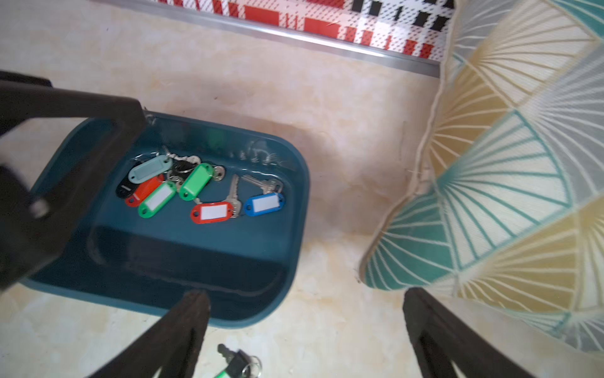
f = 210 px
Of the two candidates, the green-tagged key at (200,176) and the red tag at (217,211), the one nearest the TCP is the red tag.
Laterally, the blue tag at (265,203) lies away from the gripper tips by 5 centimetres left.
Only counting the approach direction, the blue tag at (265,203) is forward of the fingertip plane by 16 centimetres.
